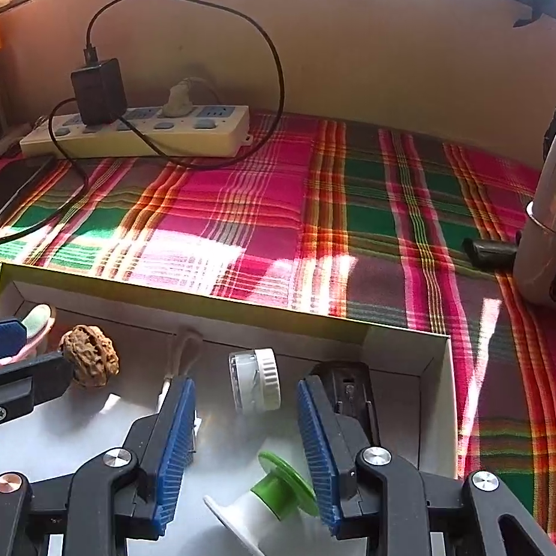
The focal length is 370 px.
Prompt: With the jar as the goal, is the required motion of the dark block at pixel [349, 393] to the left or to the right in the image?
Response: Left.

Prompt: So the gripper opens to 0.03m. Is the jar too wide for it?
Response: No.

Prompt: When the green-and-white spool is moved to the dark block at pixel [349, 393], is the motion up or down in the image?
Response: Up.

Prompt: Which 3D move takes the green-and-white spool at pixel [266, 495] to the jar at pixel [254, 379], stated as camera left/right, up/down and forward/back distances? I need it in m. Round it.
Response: 0.00m left, 0.04m up, 0.03m forward.

